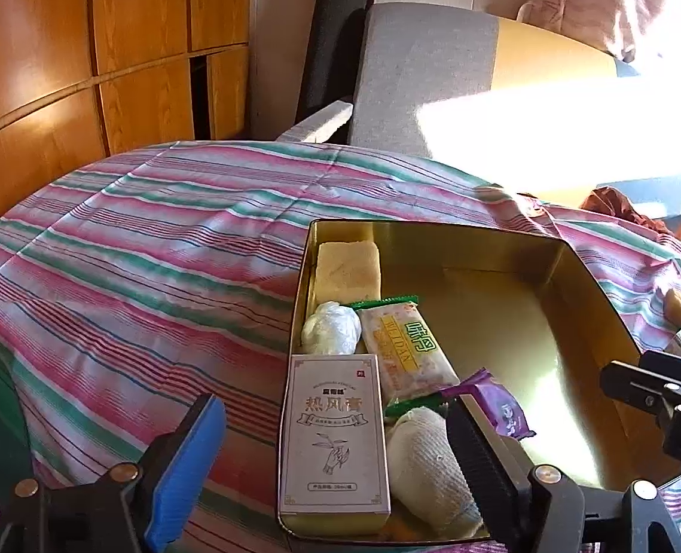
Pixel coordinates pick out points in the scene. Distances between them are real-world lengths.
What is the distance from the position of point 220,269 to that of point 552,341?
33.4cm

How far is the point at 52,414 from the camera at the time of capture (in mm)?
204

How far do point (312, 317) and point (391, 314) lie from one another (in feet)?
0.218

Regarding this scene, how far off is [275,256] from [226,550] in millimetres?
280

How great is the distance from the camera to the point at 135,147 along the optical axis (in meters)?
0.834

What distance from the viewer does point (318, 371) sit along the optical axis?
203 mm

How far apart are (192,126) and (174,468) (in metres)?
1.203

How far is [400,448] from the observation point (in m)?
0.176

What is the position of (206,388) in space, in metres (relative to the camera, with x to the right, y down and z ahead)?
(-0.097, 0.080, 0.246)

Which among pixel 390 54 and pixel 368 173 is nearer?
pixel 368 173

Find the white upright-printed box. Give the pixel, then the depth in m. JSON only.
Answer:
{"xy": [334, 437], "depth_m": 0.171}

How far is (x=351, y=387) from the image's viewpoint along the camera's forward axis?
0.643ft

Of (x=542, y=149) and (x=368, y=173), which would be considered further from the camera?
(x=542, y=149)

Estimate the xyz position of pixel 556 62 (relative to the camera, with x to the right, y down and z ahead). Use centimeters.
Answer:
(61.1, -61.7, 77.8)

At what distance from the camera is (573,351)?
0.292 meters

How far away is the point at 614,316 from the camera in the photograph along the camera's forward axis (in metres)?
0.260

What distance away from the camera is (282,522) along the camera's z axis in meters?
0.136
